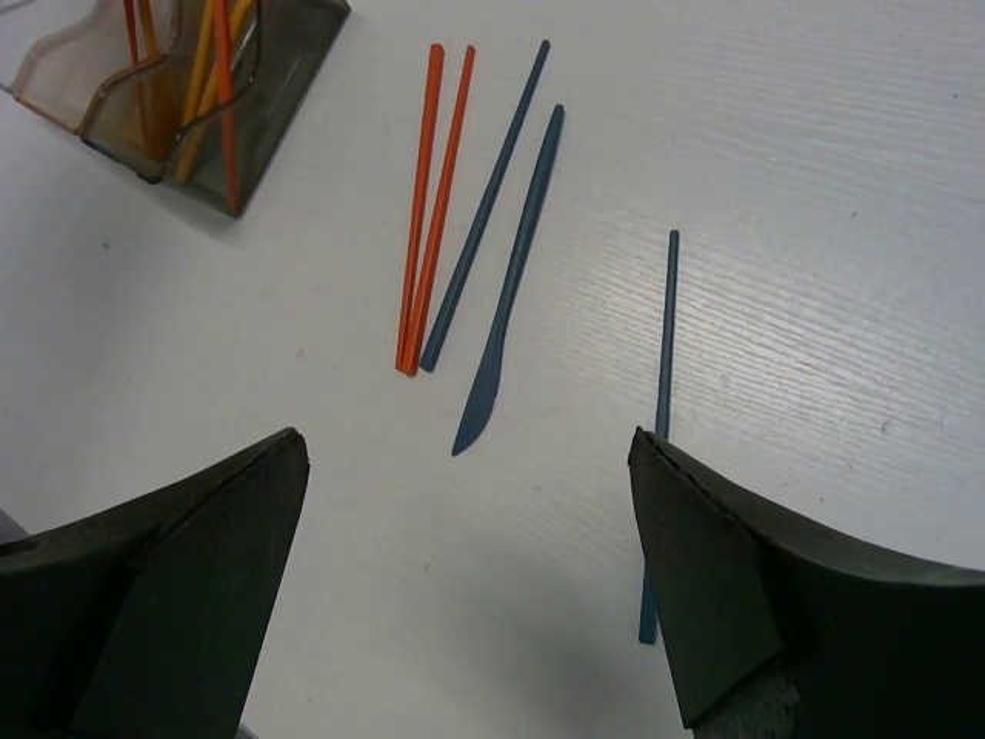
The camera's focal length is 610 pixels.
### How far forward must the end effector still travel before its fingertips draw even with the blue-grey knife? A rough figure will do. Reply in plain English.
Approximately 0.16 meters.

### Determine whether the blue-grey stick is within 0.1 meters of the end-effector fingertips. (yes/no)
No.

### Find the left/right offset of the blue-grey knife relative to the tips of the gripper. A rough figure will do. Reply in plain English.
Roughly 0.02 meters to the right for the blue-grey knife.

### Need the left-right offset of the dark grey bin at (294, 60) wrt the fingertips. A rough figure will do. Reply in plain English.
Estimate: 0.12 meters to the left.

